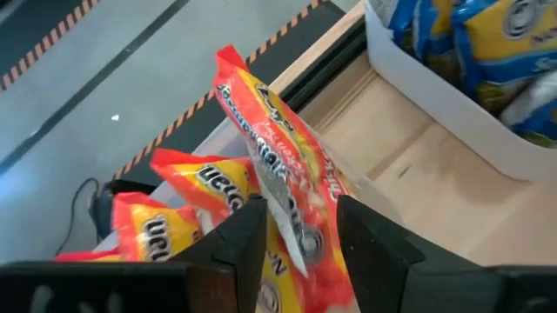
Which side of the blue Maruchan packet @ <506, 29> is the inner side, facing the orange Maruchan packet @ <302, 187>, in the image, left or right?
Options: right | left
Answer: left
Where would you grab the blue Maruchan packet @ <506, 29>, its right or left side, to pull it in toward the middle of the image?
Options: right | left
Answer: left
Would light from a torch held at the orange Maruchan packet @ <302, 187> have to travel left or right across the picture to reach the red-and-yellow Maruchan noodle packet @ <157, 229>?
Options: right | left
Answer: left
On which side of the red-and-yellow Maruchan noodle packet @ <157, 229>, right or left as the camera sees it, should a brace go so it doesn't tip when the gripper pushes it sideways?
Options: left | right
Answer: left
